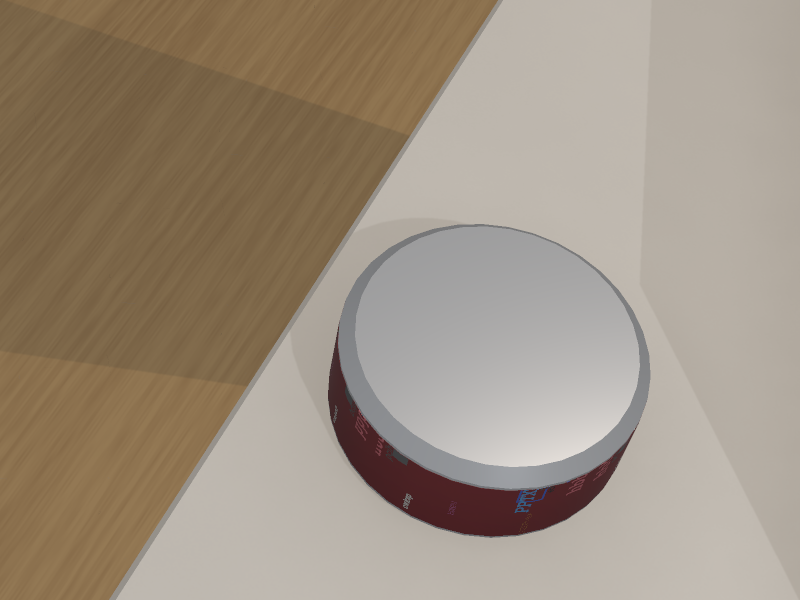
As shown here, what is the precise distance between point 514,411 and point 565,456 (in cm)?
1.8

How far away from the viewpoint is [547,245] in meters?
0.447

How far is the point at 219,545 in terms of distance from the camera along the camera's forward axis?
0.418m

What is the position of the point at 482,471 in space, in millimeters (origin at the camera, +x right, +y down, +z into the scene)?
(21, 43, 403)

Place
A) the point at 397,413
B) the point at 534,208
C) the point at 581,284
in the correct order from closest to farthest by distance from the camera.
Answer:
the point at 397,413 < the point at 581,284 < the point at 534,208

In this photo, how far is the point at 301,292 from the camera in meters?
1.483

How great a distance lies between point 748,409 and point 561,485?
85 mm

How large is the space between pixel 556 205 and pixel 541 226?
10 mm

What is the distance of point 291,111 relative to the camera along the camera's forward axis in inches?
63.46

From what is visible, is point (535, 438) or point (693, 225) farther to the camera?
point (693, 225)

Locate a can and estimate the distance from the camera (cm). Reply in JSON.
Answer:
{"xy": [486, 379], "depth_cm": 41.7}

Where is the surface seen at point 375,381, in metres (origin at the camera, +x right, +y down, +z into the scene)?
(-0.006, 0.021, 0.412)

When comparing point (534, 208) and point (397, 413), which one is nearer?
point (397, 413)

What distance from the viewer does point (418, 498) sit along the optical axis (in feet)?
1.368

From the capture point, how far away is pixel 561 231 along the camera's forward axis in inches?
19.53

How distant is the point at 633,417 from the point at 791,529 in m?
0.063

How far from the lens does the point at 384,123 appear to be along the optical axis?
1.620 meters

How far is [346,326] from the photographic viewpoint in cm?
42.4
